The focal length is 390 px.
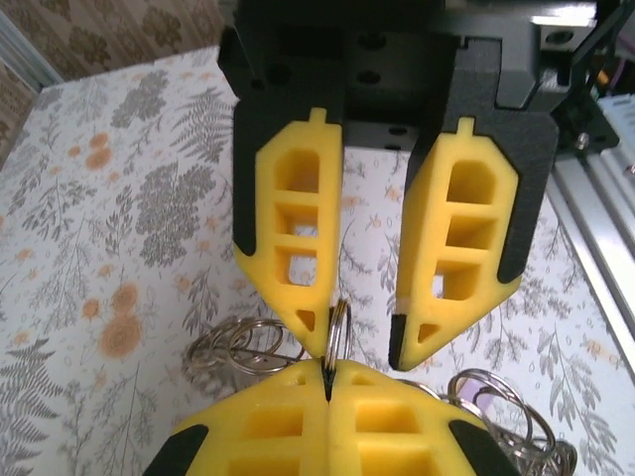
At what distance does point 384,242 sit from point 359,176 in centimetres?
9.0

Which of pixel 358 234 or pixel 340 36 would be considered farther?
pixel 358 234

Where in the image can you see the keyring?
[338, 322]

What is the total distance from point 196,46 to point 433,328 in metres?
0.742

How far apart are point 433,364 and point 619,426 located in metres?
0.128

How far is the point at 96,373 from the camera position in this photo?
1.209 feet

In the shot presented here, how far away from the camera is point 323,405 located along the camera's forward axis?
7.0cm

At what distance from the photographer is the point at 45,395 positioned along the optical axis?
368 mm

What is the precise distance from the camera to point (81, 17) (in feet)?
2.089

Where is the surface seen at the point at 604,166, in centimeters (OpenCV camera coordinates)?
(27.5, -7.0, 37.0)

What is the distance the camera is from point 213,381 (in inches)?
13.42

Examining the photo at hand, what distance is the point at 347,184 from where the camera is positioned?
42.3cm

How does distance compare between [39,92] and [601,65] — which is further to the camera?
[39,92]

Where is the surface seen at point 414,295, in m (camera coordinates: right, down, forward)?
(0.023, 0.014, 0.095)

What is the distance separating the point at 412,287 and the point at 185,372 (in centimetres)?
31.3

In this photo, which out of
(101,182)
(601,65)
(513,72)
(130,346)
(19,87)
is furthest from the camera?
(19,87)

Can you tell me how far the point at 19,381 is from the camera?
15.03 inches

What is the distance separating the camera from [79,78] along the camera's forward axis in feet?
2.399

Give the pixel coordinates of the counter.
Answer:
(119, 198)
